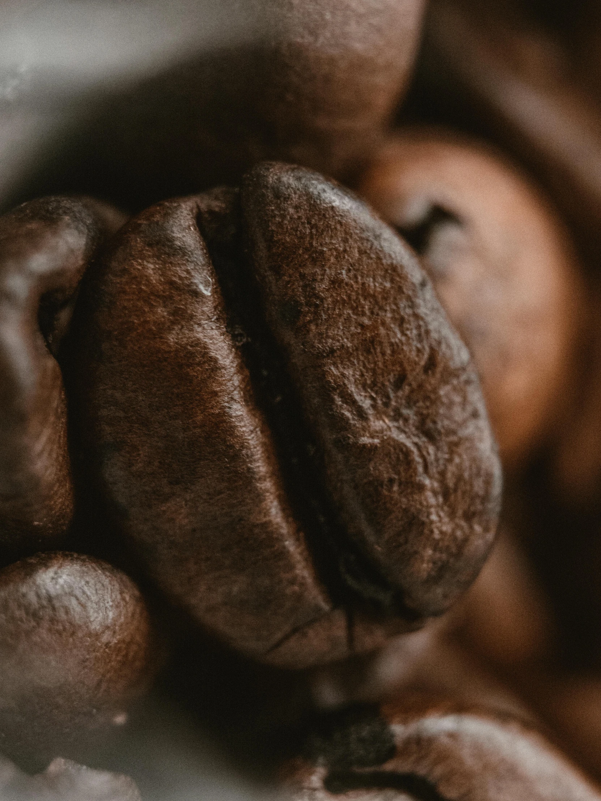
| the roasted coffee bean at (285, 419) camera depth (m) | 0.025 |
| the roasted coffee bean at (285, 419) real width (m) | 0.008 |
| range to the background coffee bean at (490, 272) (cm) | 3.1 |
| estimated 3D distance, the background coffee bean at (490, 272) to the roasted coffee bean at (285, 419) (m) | 0.009 |
